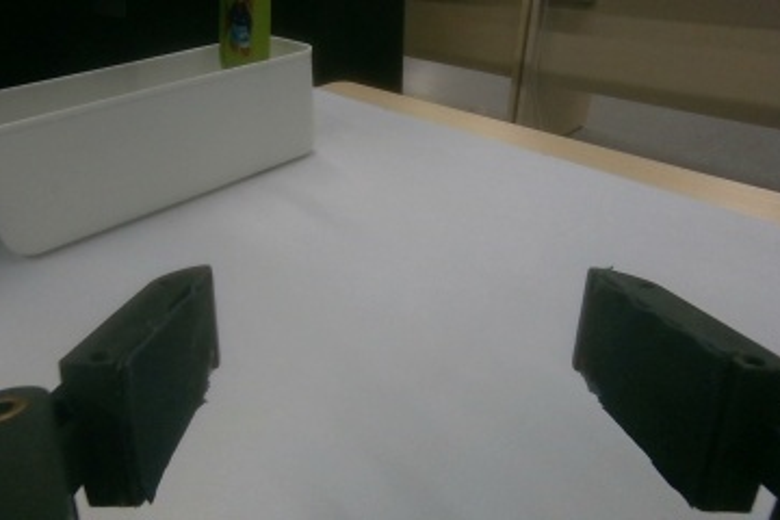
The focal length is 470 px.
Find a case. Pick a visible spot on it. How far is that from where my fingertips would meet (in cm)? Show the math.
Where the fingertips would meet: at (389, 287), depth ≈ 11.2 cm
Case: at (248, 27), depth ≈ 40.5 cm
Ahead = object depth − fingertip depth = 40.5 − 11.2 = 29.3 cm
Right of the fingertips ≈ -9.9 cm
Down from the fingertips ≈ -20.8 cm
Straight-line distance = √(ahead² + right² + down²) = √(29.3² + (-9.9)² + (-20.8)²) = 37.3 cm
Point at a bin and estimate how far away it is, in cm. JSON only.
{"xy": [111, 131], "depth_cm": 32.8}
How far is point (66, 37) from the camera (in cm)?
79.1
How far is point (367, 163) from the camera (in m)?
0.434
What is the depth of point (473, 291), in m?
0.284
